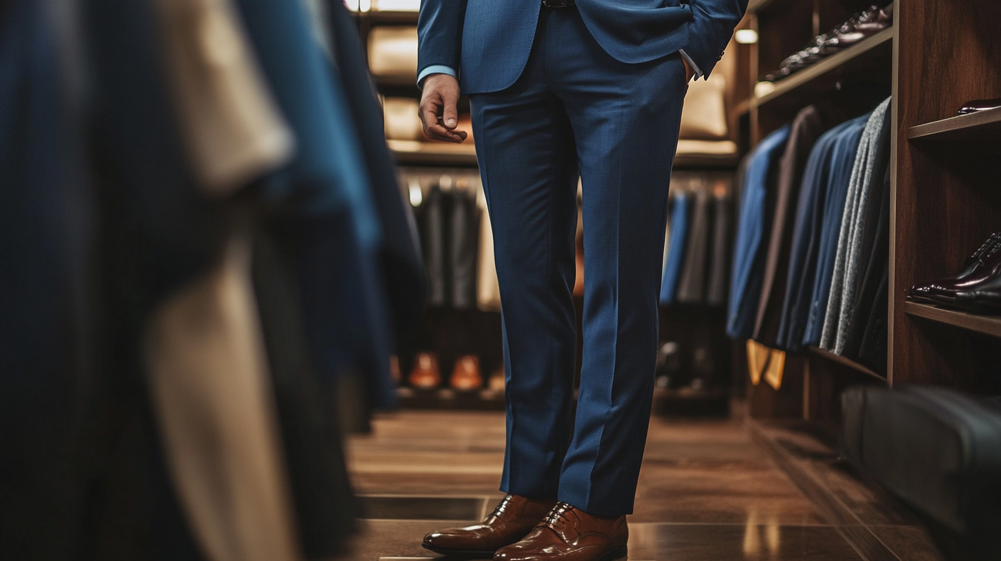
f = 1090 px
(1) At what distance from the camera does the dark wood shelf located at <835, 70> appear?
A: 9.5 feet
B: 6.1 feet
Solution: A
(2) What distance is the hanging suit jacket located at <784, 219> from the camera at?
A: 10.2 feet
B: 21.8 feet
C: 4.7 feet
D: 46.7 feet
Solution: A
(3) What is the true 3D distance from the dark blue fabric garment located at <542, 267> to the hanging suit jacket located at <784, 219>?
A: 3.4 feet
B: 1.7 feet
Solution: A
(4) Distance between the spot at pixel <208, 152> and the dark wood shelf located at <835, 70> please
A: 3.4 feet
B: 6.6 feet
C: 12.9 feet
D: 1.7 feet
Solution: B
